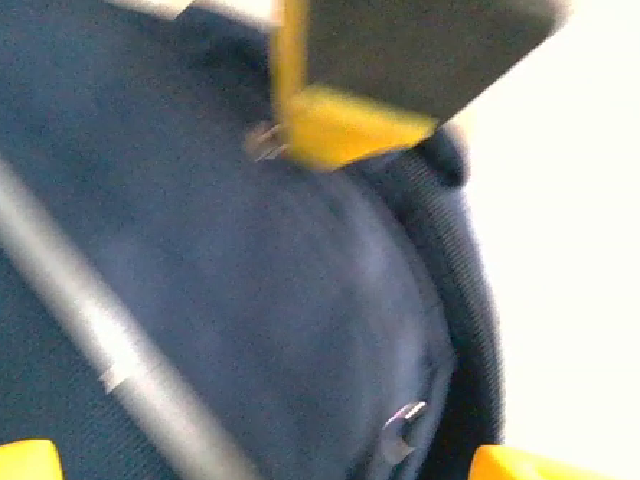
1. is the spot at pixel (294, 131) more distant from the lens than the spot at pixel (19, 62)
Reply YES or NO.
NO.
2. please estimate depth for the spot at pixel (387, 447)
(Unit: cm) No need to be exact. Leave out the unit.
16
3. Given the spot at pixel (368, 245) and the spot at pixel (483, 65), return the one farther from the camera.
spot at pixel (368, 245)
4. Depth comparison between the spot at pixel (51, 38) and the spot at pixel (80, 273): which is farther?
spot at pixel (51, 38)
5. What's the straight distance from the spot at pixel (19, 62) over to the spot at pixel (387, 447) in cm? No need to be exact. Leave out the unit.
16
